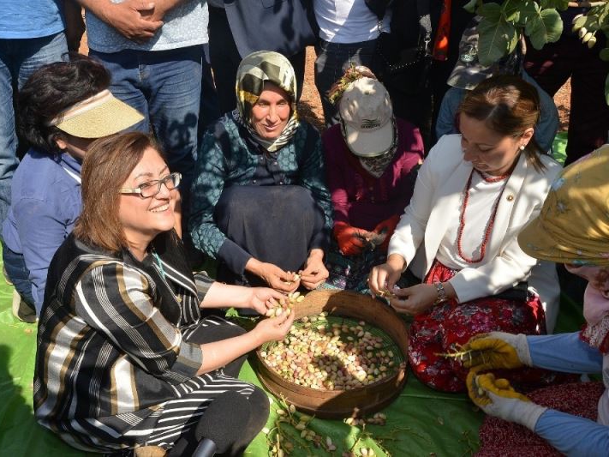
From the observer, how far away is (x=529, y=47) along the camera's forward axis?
4.18 m

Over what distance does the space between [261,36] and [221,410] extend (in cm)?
249

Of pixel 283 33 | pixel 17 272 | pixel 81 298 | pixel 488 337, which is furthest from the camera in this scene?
pixel 283 33

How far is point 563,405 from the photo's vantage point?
2558mm

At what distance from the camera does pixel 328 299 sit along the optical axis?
332 centimetres

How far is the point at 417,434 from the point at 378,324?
2.12 ft

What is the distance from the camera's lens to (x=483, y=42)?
2.33m

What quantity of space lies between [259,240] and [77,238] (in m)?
1.21

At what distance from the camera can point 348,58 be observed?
4.07 m

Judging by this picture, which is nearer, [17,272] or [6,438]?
[6,438]

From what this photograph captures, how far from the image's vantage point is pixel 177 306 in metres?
2.64

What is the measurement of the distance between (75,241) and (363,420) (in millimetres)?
1445

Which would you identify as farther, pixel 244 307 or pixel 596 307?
pixel 244 307

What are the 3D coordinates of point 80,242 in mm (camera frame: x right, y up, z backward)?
(-789, -48, -2265)

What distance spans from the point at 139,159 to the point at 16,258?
133cm

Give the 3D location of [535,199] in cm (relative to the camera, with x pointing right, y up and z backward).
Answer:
(106, 13, -293)

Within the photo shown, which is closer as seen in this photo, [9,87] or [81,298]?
[81,298]

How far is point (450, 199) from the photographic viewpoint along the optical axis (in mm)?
3118

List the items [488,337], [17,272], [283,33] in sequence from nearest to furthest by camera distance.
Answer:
[488,337] → [17,272] → [283,33]

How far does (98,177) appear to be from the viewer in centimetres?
227

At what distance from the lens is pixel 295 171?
351cm

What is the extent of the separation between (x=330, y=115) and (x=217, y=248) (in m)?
1.33

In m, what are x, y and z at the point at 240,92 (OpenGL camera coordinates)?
(-0.32, 0.69, -3.23)
